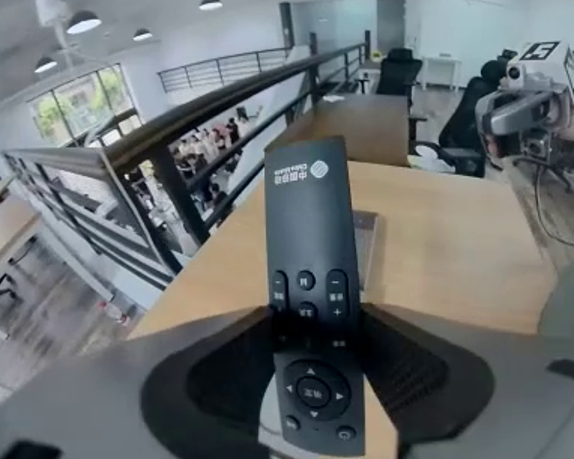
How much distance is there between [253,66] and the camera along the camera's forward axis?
557.7 centimetres

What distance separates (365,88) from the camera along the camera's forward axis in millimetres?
2201

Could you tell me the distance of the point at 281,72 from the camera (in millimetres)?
1034

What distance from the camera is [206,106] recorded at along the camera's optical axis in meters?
0.671

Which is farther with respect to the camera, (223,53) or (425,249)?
(223,53)

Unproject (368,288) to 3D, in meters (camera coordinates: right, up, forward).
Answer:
(0.154, -0.116, 0.419)

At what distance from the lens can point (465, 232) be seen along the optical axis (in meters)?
0.453

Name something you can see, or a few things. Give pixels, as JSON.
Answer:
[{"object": "remote", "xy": [310, 255]}]

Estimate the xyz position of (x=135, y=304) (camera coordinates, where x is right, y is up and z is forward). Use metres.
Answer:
(-0.935, -0.487, 1.291)

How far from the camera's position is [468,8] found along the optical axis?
99.24 inches

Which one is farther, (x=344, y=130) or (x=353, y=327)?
(x=344, y=130)

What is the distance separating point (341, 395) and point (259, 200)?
1.996ft

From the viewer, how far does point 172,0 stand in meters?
4.213

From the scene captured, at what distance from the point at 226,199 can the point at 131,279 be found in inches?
39.61

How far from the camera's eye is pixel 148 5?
4.207m

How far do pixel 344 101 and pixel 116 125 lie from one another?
26.251 ft

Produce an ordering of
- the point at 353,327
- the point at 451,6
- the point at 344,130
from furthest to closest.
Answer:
the point at 451,6, the point at 344,130, the point at 353,327

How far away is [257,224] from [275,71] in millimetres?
901
